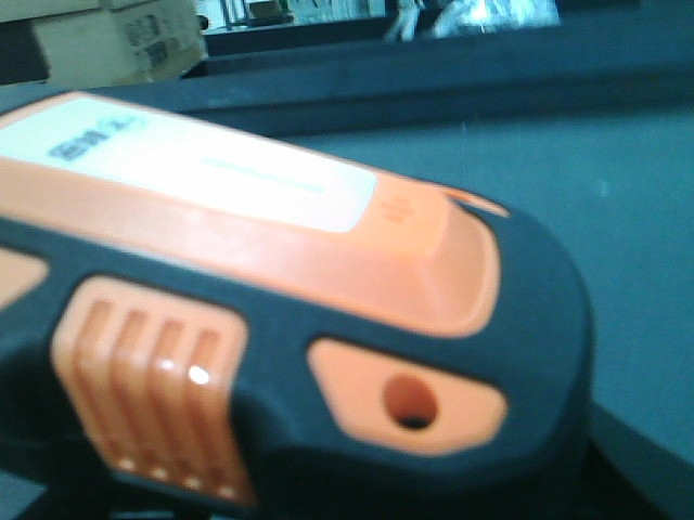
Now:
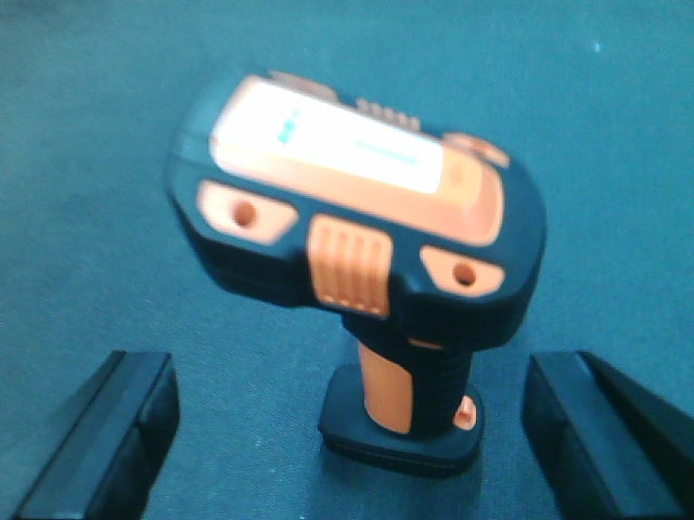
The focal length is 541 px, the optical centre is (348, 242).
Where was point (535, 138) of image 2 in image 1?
hidden
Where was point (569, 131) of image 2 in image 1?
[600, 289]
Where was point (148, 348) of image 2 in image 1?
out of view
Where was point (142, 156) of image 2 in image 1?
hidden
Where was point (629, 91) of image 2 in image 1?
[649, 237]
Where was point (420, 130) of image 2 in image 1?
moved
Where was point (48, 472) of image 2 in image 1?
out of view
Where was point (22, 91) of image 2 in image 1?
out of view
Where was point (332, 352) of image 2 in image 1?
out of view
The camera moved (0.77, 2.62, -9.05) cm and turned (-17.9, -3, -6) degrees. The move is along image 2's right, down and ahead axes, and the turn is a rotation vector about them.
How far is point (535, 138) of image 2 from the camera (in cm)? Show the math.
Same point in image 1: hidden, so can't triangulate
Estimated depth: about 42.1 cm
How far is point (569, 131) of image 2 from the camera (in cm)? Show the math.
Same point in image 1: (600, 289)
Lens distortion: small
Corrected for the turn = (600, 289) rotated by (17.9, 3, 6) degrees = (642, 146)
Shift in x = 642 - 569 = 73 px
Pixels from centre = 642 - 348 = 294 px
Depth = (focal length * move right - pixels from centre * move ahead) / shift = (541 * 0.77 - 294 * (-9.05)) / 73 = (416.57 - (-2660.7)) / 73 = 3077.27 / 73 = 42.2 cm
